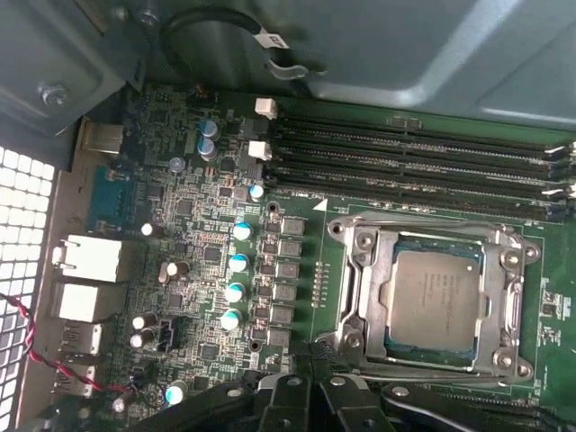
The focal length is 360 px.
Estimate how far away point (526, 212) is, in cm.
17.3
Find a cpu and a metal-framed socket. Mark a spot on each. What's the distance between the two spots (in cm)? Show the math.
Cpu: pixel (436, 298), depth ≈ 16.4 cm
Metal-framed socket: pixel (360, 271), depth ≈ 16.8 cm
Offset in the image plane ≈ 3.7 cm
Depth offset = 16.8 − 16.4 = 0.4 cm
Distance = √(offset in the image plane² + depth offset²) = √(3.7² + 0.4²) = 3.7 cm
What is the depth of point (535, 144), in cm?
17.6
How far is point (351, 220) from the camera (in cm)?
17.3
